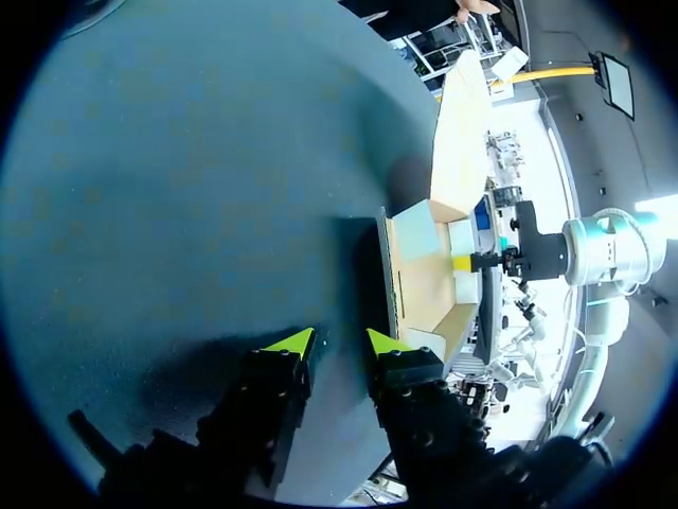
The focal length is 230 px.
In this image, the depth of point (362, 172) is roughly 17.1 cm.
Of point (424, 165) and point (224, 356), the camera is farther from point (424, 165).
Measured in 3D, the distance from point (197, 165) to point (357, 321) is 13.1 cm.
